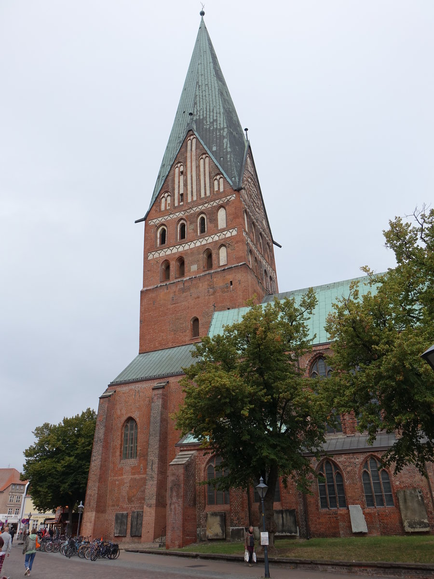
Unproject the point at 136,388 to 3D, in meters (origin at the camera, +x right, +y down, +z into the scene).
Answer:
(-5.24, 6.47, 31.17)

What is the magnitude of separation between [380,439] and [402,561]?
8.33 metres

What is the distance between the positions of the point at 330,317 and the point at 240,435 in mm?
5589

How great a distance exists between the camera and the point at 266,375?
61.4 ft

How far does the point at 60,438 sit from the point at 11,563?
19.8m

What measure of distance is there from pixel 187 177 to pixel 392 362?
98.3 ft

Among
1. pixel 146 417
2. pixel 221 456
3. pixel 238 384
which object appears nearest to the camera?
pixel 238 384

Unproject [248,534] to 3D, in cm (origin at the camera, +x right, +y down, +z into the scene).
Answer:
(114, 882, 1717)

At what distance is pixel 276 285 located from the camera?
1670 inches

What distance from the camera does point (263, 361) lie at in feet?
62.1

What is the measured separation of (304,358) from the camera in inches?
1024

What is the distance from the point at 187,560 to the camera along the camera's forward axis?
18.6 m

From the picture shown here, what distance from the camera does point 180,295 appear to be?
36.0 metres

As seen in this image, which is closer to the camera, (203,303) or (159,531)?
(159,531)

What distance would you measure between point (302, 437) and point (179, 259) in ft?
68.6

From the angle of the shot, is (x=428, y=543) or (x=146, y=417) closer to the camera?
(x=428, y=543)

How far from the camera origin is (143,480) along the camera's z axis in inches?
1102

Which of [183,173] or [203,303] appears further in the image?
[183,173]

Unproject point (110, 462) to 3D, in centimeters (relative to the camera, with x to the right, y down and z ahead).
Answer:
(-657, 1071, 2948)

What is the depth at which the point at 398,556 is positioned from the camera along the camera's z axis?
14.6 metres

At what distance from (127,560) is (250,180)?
1236 inches

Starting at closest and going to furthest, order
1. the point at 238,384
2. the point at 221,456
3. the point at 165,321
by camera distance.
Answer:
the point at 238,384
the point at 221,456
the point at 165,321

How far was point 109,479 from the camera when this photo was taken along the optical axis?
2908 centimetres
